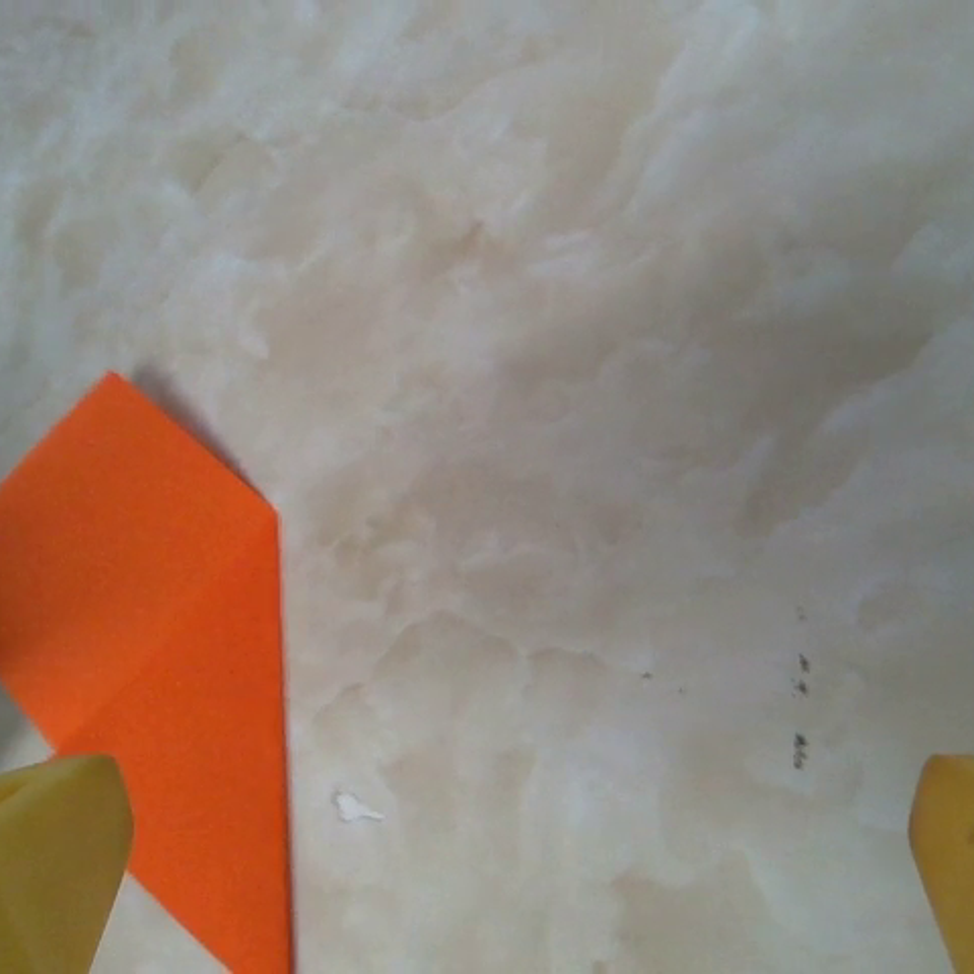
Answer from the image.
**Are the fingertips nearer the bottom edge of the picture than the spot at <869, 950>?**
no

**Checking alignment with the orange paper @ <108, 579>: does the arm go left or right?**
left

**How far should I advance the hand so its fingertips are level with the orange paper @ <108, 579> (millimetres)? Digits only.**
143

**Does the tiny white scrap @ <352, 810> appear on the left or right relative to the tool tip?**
left

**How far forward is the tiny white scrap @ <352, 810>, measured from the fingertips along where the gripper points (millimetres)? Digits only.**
79

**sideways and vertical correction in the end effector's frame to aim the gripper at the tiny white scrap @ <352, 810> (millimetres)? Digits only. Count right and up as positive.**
-43, -88

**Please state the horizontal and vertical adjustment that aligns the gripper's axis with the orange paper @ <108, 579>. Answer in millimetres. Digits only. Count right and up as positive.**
-128, -59

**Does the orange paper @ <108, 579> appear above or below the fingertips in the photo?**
above

